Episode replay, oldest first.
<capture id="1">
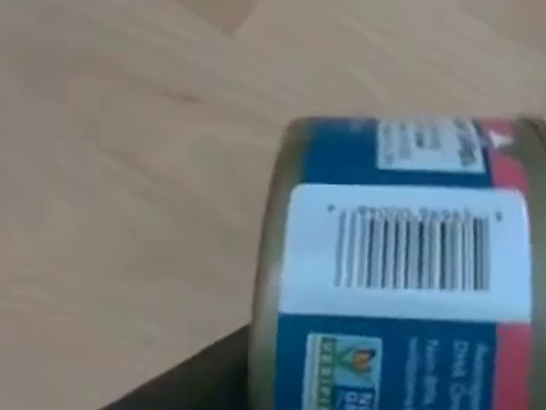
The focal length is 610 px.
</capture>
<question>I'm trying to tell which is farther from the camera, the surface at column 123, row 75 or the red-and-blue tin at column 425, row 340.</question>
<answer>surface at column 123, row 75</answer>
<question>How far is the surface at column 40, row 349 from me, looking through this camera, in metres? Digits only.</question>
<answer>0.160</answer>
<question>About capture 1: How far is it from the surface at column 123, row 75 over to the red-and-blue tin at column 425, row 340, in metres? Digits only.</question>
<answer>0.133</answer>
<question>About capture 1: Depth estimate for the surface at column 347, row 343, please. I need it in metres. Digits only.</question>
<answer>0.075</answer>
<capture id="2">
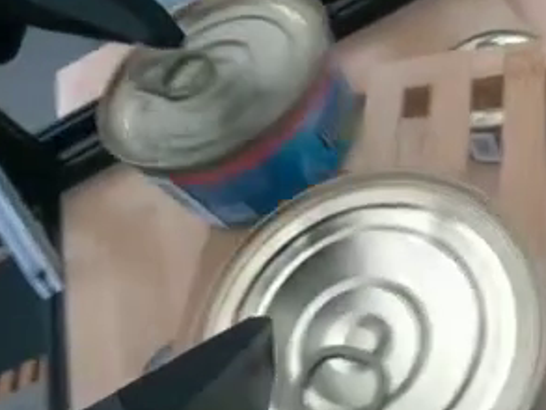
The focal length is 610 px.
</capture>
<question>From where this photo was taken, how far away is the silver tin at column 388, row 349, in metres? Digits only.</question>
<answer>0.131</answer>
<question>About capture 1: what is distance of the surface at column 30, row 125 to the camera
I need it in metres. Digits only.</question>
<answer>0.177</answer>
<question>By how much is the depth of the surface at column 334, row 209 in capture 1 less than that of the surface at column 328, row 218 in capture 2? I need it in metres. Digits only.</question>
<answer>0.073</answer>
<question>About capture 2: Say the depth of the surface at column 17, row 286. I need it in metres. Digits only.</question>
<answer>0.552</answer>
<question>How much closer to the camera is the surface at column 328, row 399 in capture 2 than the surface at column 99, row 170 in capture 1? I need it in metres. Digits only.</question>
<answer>0.040</answer>
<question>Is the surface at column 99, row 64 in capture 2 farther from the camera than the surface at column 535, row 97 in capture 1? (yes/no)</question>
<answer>Yes.</answer>
